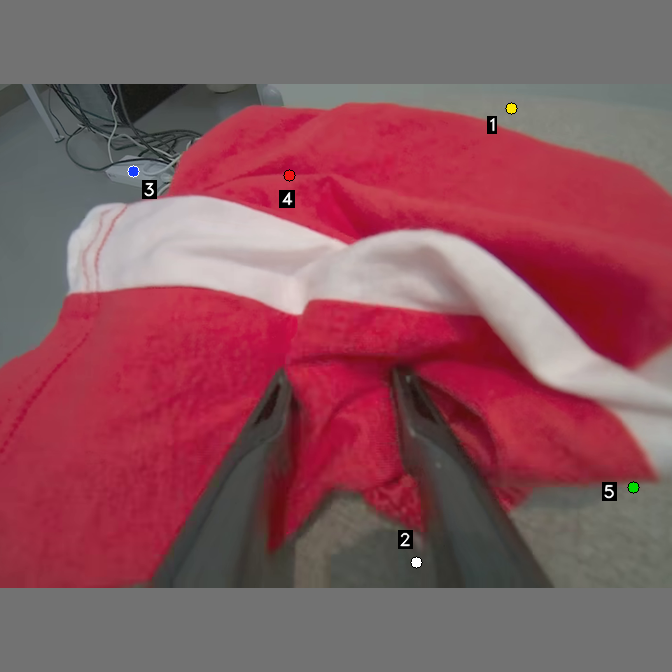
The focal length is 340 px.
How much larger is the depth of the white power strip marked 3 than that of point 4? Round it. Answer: 37 inches
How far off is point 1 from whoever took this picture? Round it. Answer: 8 inches
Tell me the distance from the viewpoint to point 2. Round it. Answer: 3 inches
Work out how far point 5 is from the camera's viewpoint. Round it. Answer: 3 inches
